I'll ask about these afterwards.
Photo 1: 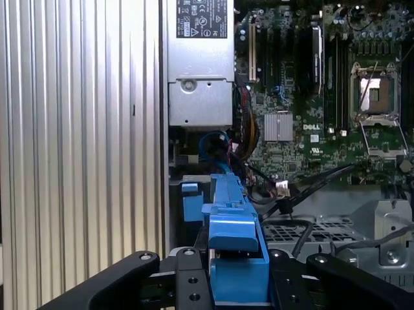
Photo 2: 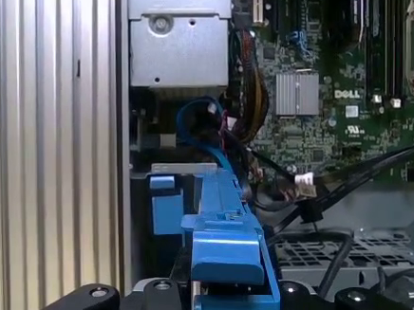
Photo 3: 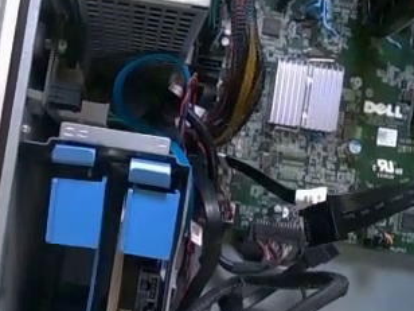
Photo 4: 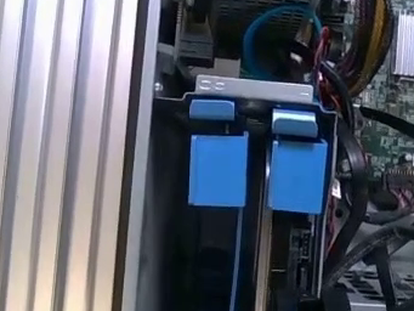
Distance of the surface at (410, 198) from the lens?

299 mm

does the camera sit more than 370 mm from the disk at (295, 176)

no

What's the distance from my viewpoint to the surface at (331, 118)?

178 mm

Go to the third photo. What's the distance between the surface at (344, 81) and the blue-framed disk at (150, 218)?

210 mm

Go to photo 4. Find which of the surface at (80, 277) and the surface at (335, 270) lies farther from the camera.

the surface at (80, 277)

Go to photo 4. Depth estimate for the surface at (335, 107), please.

236 mm

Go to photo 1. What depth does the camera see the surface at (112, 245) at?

421 mm

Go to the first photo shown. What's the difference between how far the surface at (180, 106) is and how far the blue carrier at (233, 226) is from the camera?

143 mm

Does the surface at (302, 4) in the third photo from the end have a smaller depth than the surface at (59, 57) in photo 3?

no

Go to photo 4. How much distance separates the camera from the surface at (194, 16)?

208 mm

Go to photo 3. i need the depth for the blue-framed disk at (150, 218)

207 mm

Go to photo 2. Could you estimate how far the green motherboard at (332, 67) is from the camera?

389 mm

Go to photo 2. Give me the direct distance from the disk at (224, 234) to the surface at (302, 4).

331 mm

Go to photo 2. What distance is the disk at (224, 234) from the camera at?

117 mm

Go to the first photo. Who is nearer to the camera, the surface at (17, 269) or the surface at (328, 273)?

the surface at (328, 273)

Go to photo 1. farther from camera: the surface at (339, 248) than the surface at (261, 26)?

no

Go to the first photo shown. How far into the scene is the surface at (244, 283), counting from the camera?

102 mm

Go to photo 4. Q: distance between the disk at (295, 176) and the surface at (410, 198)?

160 mm

